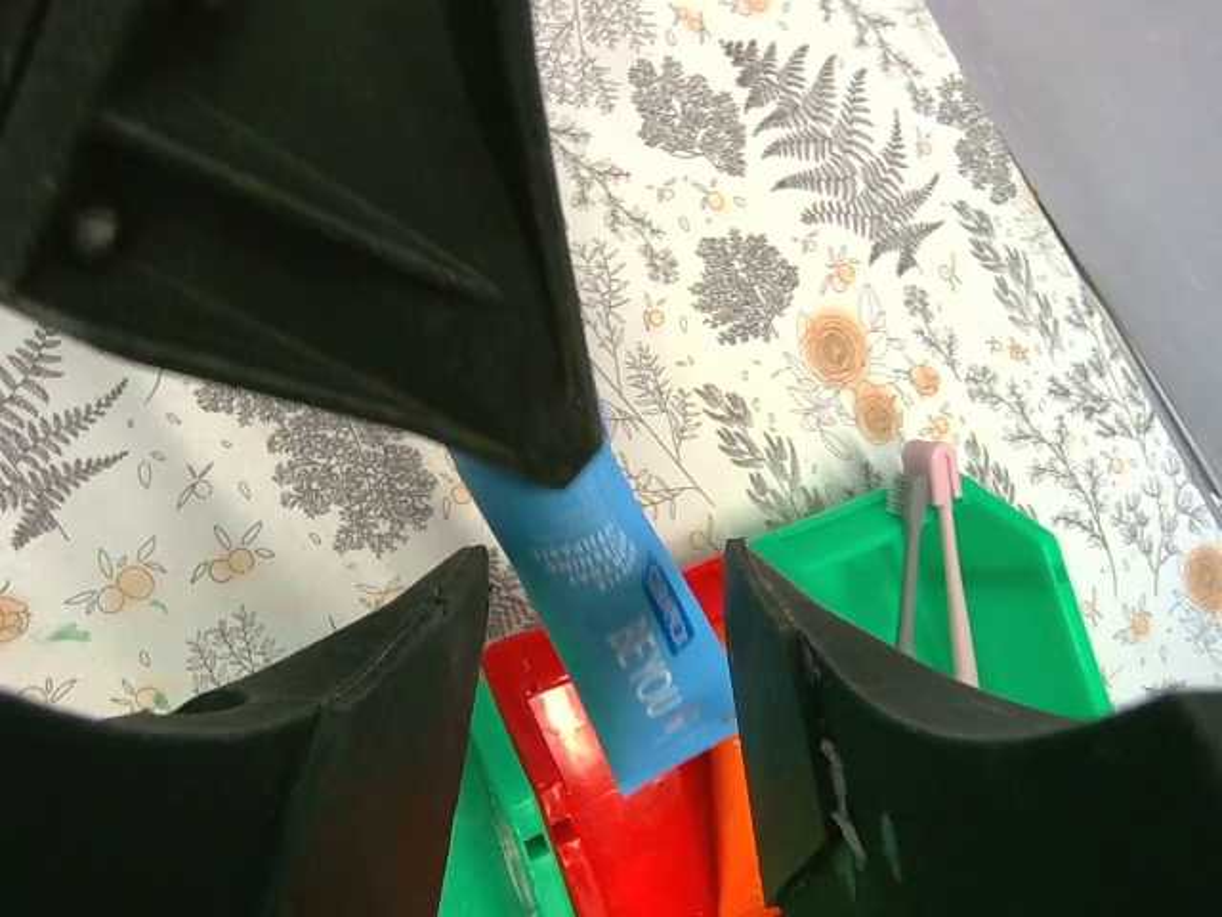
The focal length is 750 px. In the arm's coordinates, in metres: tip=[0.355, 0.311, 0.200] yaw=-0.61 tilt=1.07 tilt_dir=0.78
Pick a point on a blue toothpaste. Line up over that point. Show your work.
Blue toothpaste: at (631, 631)
Spot straight below the gripper: (604, 563)
Gap right in the picture ≈ 0.008 m
Gap up in the picture ≈ -0.014 m
Picture right, in the arm's axes = (cos(yaw), sin(yaw)) = (cos(-0.61), sin(-0.61)) = (0.820, -0.573)
Picture up, in the arm's axes = (-sin(yaw), cos(yaw)) = (0.573, 0.820)
Move = gap right · picture right + gap up · picture up = 0.008 · (0.820, -0.573) + (-0.014) · (0.573, 0.820) = (-0.001, -0.016) m
Target = tip + move = (0.355, 0.311) + (-0.001, -0.016) = (0.354, 0.295) m
Length of the move = √((-0.001)² + (-0.016)²) = 0.016 m
Lined up before the move (within 0.02 m)? 0.016 < 0.02, so yes
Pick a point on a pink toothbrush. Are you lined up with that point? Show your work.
Pink toothbrush: at (927, 459)
Spot straight below the gripper: (604, 563)
Gap right in the picture ≈ 0.188 m
Gap up in the picture ≈ 0.052 m
Picture right, in the arm's axes = (cos(yaw), sin(yaw)) = (cos(-0.61), sin(-0.61)) = (0.820, -0.573)
Picture up, in the arm's axes = (-sin(yaw), cos(yaw)) = (0.573, 0.820)
Move = gap right · picture right + gap up · picture up = 0.188 · (0.820, -0.573) + 0.052 · (0.573, 0.820) = (0.184, -0.065) m
Target = tip + move = (0.355, 0.311) + (0.184, -0.065) = (0.539, 0.246) m
Length of the move = √(0.184² + (-0.065)²) = 0.195 m
Lined up (within 0.02 m)? 0.195 ≥ 0.02, so no
